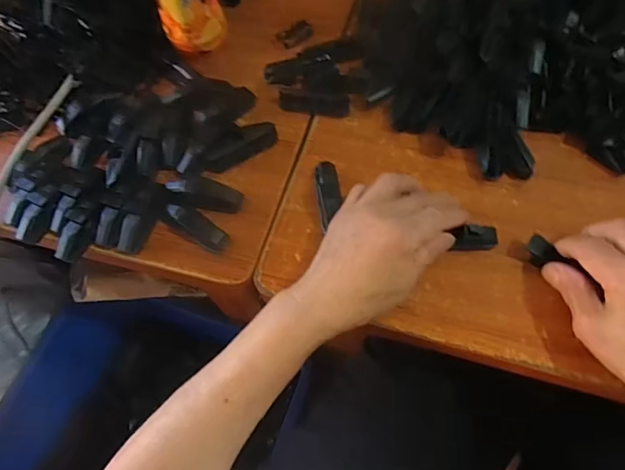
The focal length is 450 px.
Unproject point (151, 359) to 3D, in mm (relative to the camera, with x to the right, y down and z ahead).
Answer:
(-300, 234, 837)

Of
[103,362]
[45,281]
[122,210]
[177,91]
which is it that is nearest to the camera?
[122,210]

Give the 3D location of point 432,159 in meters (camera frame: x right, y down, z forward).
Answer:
(0.115, -0.072, 0.433)

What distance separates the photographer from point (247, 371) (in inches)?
12.22

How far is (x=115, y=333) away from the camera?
0.796 meters

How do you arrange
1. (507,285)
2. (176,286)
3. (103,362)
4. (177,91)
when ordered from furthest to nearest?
1. (103,362)
2. (176,286)
3. (177,91)
4. (507,285)

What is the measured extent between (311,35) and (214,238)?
0.274m

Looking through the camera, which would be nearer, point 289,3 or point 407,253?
point 407,253

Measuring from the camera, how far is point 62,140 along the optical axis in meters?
0.476

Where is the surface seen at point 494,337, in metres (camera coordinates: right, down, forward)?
(0.145, 0.081, 0.349)

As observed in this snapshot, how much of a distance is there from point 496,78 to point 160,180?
33.7cm

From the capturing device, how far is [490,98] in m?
0.428

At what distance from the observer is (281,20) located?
0.553 m

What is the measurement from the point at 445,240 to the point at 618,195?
0.587 feet

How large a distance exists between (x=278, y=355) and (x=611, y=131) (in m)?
0.360

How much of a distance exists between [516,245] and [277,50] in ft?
1.102

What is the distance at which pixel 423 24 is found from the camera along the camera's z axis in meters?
0.458

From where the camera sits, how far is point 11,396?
68.2cm

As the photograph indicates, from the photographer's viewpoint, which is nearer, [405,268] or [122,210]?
[405,268]

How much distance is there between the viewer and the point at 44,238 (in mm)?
436

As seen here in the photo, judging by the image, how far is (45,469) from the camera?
2.396 ft

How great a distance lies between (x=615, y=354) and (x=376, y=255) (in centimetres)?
17.9

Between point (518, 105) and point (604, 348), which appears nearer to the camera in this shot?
point (604, 348)
